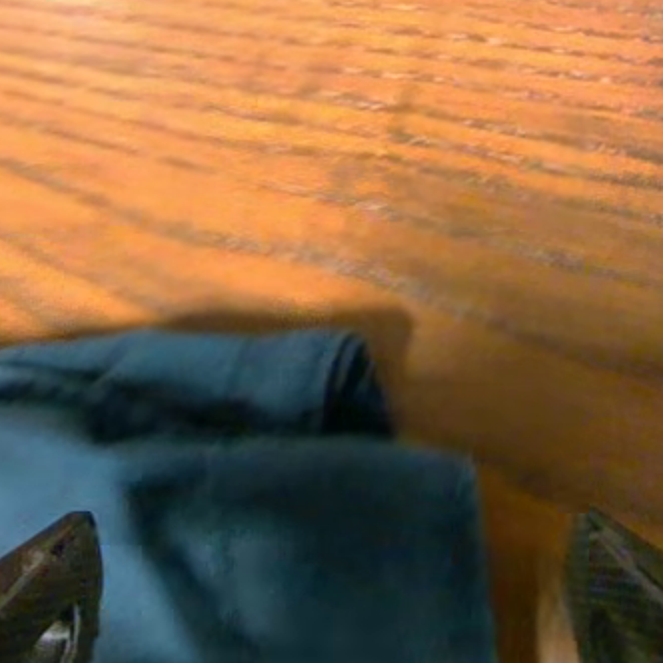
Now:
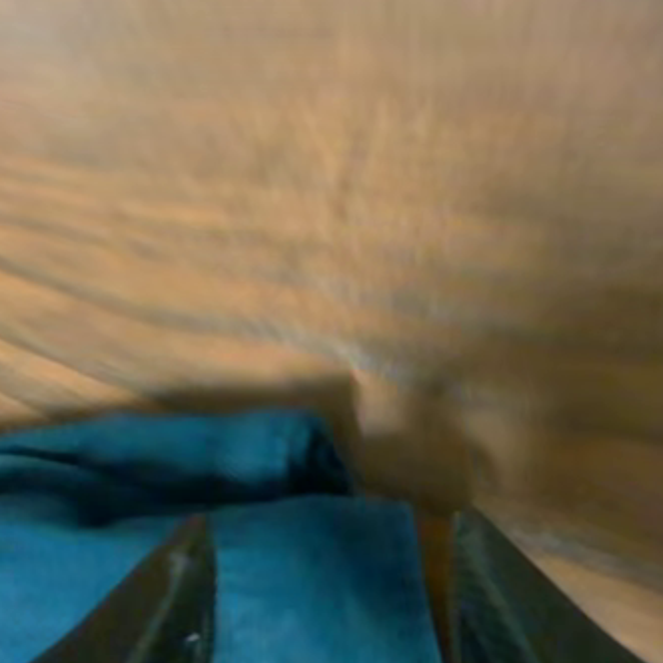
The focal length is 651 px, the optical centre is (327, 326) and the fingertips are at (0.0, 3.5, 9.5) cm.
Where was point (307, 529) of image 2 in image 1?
[342, 473]
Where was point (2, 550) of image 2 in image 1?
[1, 462]
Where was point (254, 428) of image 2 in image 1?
[291, 350]
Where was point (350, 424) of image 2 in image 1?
[396, 356]
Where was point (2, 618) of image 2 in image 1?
out of view
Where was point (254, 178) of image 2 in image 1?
[305, 92]
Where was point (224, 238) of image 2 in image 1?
[268, 154]
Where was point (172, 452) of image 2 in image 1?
[196, 375]
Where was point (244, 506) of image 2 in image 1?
[270, 438]
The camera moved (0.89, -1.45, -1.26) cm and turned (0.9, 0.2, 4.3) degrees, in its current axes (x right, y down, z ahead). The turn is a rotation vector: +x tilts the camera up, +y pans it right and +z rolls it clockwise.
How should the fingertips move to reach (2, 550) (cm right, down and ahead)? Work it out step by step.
Same point in image 1: (1, 462)
Lens distortion: small
Corrected for the turn = (1, 462) rotated by (-0.9, -0.2, -4.3) degrees = (9, 497)
Parallax in y = 497 - 550 = -53 px
Pixels from centre = 497 - 326 = 171 px
Depth = (focal length * move down - pixels from centre * move ahead) / parallax = (651 * (-1.45) - 171 * (-1.26)) / (-53) = (-943.95 - (-215.46)) / (-53) = -728.49 / (-53) = 13.7 cm
Right of the camera = (x - centre x) * depth / focal length = (2 - 327) * 13.7 / 651 = -6.8 cm
Down from the camera = (y - centre y) * depth / focal length = (550 - 326) * 13.7 / 651 = 4.7 cm
Offset = (right, down, depth) - fingertips = (-6.8, 4.7, 13.7) - (0.0, 3.5, 9.5) = (-6.8, 1.2, 4.2) cm
Between the fingers? no
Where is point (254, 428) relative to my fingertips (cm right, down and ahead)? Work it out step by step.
Same point in image 1: (291, 350)
Lens distortion: small
Corrected for the turn = (291, 350) rotated by (-0.9, -0.2, -4.3) degrees = (291, 363)
Parallax in y = 363 - 428 = -65 px
Pixels from centre = 363 - 326 = 37 px
Depth = (focal length * move down - pixels from centre * move ahead) / parallax = (651 * (-1.45) - 37 * (-1.26)) / (-65) = (-943.95 - (-46.62)) / (-65) = -897.33 / (-65) = 13.8 cm
Right of the camera = (x - centre x) * depth / focal length = (254 - 327) * 13.8 / 651 = -1.5 cm
Down from the camera = (y - centre y) * depth / focal length = (428 - 326) * 13.8 / 651 = 2.2 cm
Offset = (right, down, depth) - fingertips = (-1.5, 2.2, 13.8) - (0.0, 3.5, 9.5) = (-1.5, -1.3, 4.3) cm
Between the fingers? no
